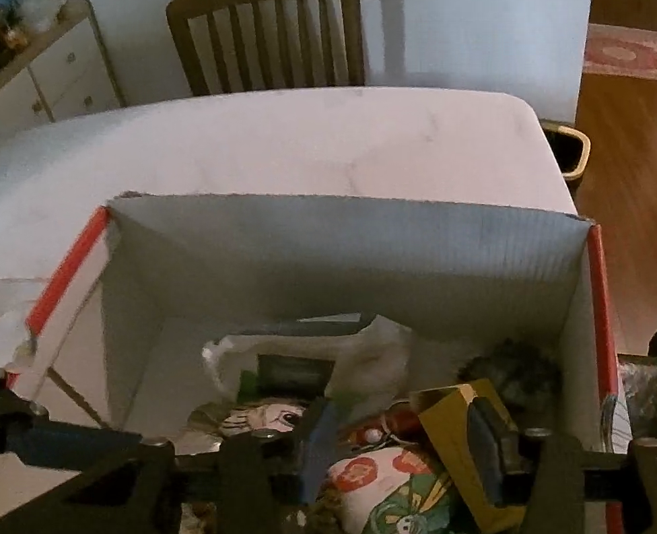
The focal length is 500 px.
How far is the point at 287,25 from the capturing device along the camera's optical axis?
1.075 metres

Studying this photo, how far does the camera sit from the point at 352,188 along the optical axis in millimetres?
420

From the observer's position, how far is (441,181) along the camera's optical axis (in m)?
0.411

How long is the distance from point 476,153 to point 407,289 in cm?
21.4

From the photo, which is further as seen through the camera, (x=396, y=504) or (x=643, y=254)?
(x=643, y=254)

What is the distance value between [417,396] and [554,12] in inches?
44.87

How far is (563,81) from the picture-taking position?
3.760 feet

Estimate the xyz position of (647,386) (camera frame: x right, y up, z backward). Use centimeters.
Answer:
(41.7, -15.7, -55.5)

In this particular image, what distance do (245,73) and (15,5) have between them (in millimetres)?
708

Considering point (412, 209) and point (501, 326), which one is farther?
point (501, 326)

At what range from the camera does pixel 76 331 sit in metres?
0.262

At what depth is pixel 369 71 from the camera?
1225 millimetres

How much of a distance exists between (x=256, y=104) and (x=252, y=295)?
1.047 ft

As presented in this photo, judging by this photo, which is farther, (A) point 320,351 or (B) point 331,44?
(B) point 331,44

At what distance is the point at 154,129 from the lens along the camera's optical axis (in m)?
0.563

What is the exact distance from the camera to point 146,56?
1.249 metres

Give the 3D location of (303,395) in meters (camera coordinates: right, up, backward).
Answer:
(-0.014, -0.070, -0.269)

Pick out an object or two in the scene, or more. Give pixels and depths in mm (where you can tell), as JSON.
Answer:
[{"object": "white table", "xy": [306, 143], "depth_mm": 481}, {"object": "yellow carton", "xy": [461, 446]}, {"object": "wooden chair", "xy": [272, 29], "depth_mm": 1086}]
